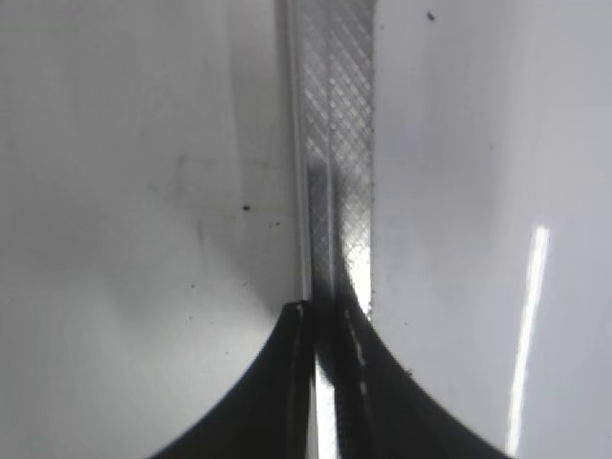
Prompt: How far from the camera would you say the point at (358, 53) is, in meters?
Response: Maybe 0.103 meters.

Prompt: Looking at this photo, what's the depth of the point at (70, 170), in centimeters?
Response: Approximately 10.2 centimeters.

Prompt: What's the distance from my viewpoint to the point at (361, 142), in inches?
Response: 4.3 inches.

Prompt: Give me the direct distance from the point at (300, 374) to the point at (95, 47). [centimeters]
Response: Close to 7.6 centimeters.

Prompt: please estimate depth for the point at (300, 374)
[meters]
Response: About 0.086 meters.

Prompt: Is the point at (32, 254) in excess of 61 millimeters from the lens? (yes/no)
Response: yes

